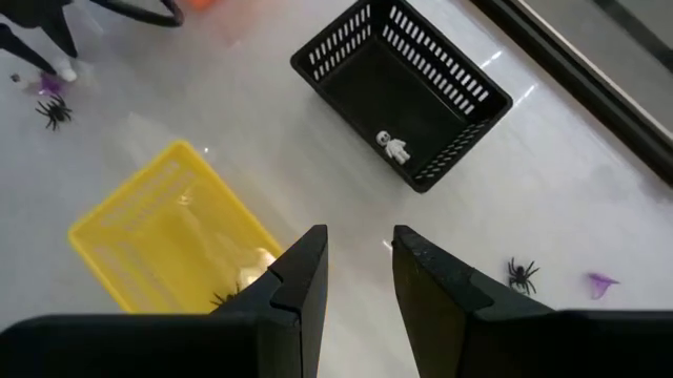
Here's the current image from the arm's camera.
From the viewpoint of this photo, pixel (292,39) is 34.3 centimetres away.
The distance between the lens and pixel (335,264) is 30.7 centimetres.
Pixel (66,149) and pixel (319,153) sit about 23.9 centimetres from each other.
